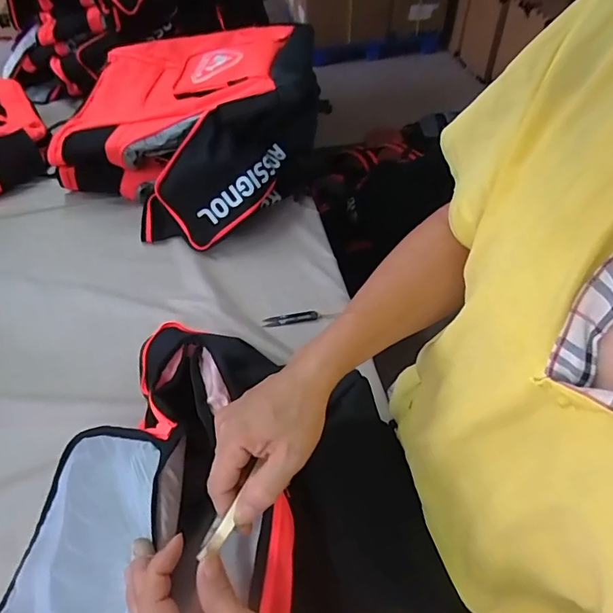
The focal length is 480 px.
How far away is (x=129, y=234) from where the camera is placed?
3.319 feet

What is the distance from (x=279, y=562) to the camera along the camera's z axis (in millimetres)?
410

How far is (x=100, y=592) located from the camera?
1.323 feet

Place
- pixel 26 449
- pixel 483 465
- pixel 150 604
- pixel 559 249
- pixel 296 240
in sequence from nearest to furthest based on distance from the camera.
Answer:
pixel 559 249 → pixel 150 604 → pixel 483 465 → pixel 26 449 → pixel 296 240

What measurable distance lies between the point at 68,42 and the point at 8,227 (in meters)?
0.59

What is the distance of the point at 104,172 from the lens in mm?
1035

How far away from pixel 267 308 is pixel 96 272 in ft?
1.17

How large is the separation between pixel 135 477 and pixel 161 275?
0.55 m

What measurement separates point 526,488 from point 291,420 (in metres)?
0.17

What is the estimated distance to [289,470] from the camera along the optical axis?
1.164 ft

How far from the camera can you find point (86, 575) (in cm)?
41.7

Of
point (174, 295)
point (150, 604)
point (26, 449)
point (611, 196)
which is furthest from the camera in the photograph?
point (174, 295)

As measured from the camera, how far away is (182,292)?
895mm

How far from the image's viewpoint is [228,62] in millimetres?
1087

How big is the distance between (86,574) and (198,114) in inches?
32.34

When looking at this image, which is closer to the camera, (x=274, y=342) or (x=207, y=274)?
(x=274, y=342)

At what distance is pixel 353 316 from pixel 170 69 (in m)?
1.00

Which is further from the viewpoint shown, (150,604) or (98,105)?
(98,105)

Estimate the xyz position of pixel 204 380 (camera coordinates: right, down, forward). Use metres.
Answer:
(-0.100, 0.072, 0.463)

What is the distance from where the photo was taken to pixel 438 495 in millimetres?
441

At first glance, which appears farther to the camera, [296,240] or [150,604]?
[296,240]

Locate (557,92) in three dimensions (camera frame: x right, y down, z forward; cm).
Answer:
(15.6, -13.3, 29.5)

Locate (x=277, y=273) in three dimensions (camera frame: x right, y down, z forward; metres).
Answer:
(-0.057, -0.065, 0.940)
